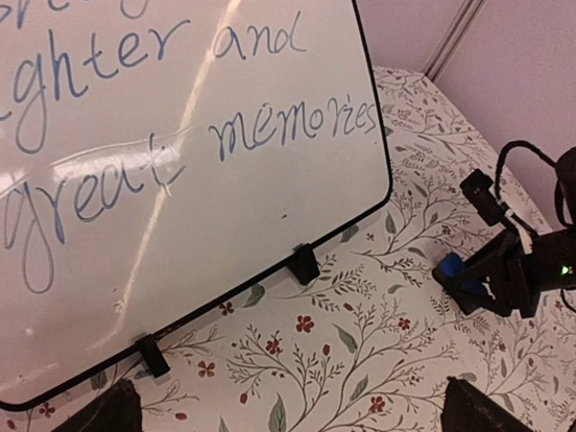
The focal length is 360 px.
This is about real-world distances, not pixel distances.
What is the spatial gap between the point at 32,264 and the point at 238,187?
0.153 meters

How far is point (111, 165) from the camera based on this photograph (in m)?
0.200

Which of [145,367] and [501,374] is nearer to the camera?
[145,367]

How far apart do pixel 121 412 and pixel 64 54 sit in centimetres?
19.8

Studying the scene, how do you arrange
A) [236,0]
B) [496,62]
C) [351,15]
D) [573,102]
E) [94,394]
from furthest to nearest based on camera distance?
[496,62]
[573,102]
[351,15]
[236,0]
[94,394]

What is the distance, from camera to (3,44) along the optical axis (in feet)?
0.476

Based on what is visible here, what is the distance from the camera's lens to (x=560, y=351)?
36.7 cm

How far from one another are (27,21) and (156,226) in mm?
159

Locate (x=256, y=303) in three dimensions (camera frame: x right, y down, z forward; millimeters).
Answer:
(-27, 74, 295)

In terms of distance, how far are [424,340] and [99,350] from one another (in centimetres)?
28.7

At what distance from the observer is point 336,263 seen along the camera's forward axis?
0.346m

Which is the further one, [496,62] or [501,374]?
[496,62]

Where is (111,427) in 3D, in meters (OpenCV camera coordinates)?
(-0.046, 0.054, 0.073)

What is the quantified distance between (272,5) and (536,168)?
0.623m

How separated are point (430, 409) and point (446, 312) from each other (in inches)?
4.39

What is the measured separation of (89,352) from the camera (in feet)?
0.647

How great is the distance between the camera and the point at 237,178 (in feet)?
0.851

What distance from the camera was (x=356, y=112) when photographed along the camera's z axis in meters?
0.335

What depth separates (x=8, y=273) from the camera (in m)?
0.163

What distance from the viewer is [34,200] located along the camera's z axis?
0.563 ft

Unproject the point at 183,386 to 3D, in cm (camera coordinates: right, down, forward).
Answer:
(-7.8, 12.6, 23.5)

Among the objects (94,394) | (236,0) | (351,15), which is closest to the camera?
(94,394)

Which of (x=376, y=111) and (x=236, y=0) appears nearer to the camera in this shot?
(x=236, y=0)
